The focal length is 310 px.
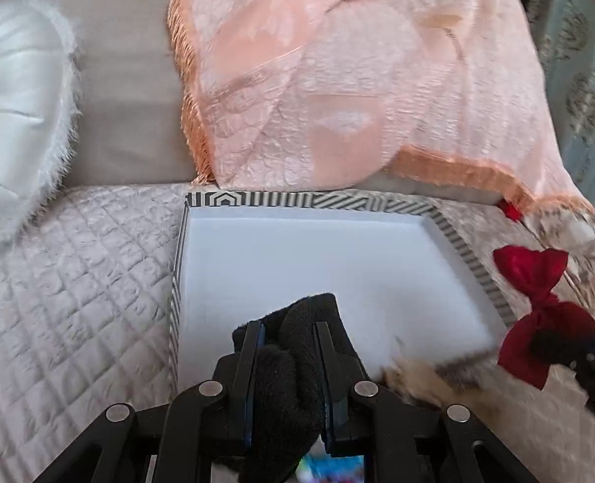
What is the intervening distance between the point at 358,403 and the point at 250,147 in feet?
1.22

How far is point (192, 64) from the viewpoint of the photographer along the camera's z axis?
0.33 m

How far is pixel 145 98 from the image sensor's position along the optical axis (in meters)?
0.36

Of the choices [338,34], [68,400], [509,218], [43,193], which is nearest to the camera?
[68,400]

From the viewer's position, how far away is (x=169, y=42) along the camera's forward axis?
0.32 m

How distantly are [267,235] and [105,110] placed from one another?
30.6 cm

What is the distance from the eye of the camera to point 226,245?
0.32 meters

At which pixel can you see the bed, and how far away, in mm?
[44, 332], 194 mm

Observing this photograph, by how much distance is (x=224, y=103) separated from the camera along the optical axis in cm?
35.2

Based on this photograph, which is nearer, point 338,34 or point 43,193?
point 43,193

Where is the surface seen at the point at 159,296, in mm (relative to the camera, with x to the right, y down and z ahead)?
(-126, 49, 256)

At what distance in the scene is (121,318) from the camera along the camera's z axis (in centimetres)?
23.0

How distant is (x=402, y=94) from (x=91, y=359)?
0.48 meters

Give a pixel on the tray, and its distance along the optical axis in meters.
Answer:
(464, 253), 0.343 meters

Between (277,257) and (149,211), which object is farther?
(149,211)

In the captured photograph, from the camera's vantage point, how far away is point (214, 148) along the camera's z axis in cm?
39.3

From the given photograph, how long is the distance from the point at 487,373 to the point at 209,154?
1.418 ft

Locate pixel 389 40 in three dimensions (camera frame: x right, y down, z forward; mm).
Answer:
(139, -303, 371)

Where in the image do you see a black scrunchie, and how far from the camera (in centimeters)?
[291,372], 9.3 centimeters

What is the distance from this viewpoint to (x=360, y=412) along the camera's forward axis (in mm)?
70
